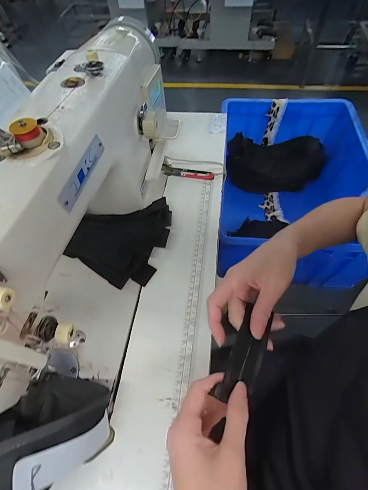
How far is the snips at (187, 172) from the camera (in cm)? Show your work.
Endpoints: (161, 169), (214, 178)
Real span ≈ 10.9 cm
Span in the image = √((214 - 161)² + (178 - 169)²) = 54 px
Focal length ≈ 250 px
Distance = focal length · real span / span in the image = 250 · 10.9 / 54 = 50.5 cm
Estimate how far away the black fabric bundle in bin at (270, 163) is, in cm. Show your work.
Endpoints: (226, 160), (324, 165)
Real span ≈ 30.9 cm
Span in the image = √((324 - 226)² + (165 - 160)²) = 98 px
Distance = focal length · real span / span in the image = 250 · 30.9 / 98 = 78.8 cm
